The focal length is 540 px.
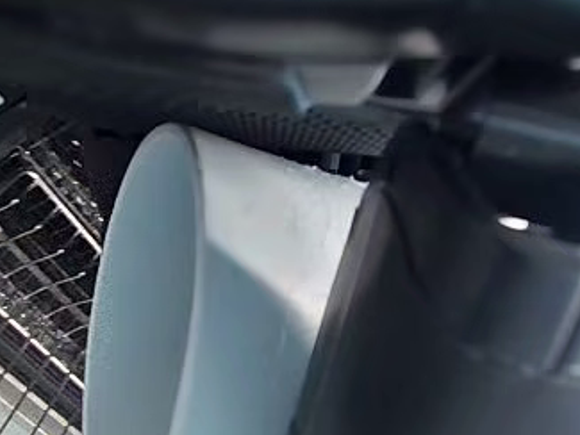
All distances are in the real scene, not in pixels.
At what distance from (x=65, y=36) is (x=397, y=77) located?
0.033 m

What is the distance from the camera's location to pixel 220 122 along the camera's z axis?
109 millimetres

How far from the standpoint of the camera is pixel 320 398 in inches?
2.64

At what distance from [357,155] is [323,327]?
54 millimetres

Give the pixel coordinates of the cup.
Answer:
[182, 334]

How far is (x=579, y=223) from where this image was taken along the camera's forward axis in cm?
5.4

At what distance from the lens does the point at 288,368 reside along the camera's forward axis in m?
0.083

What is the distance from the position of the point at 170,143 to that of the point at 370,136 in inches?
1.55

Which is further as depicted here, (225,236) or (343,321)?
(225,236)

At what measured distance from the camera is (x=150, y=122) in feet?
0.379

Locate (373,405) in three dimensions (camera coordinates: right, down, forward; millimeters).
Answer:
(9, 21, 59)

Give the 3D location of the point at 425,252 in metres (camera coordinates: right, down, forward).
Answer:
(0.013, 0.003, 0.052)

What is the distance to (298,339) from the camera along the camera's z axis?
8.4 centimetres

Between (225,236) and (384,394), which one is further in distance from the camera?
(225,236)

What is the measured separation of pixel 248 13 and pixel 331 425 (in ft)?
0.153

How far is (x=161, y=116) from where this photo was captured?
10.9cm

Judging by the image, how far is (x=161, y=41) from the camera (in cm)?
5.3
